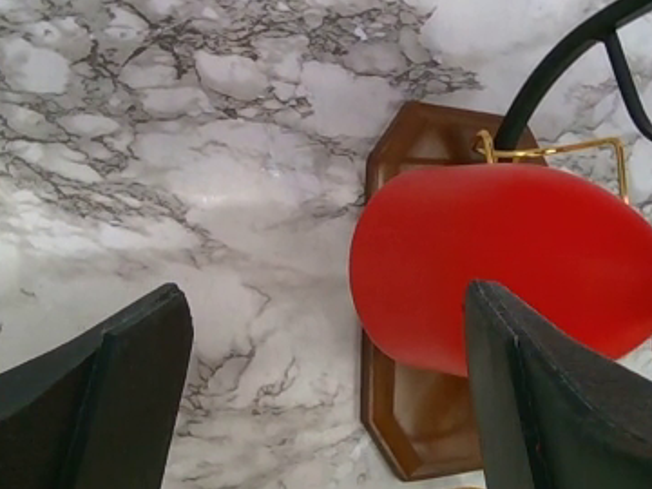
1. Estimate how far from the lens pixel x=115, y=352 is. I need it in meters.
I'd say 0.105 m.
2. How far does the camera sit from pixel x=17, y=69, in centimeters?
Looks like 31.9 cm.
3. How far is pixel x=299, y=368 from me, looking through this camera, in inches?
Approximately 15.1 in.
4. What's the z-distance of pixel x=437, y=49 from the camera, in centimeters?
The depth is 42.5 cm.
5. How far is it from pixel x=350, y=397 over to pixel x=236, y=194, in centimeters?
It's about 12.9 cm.
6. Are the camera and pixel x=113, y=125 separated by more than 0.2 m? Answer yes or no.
Yes.
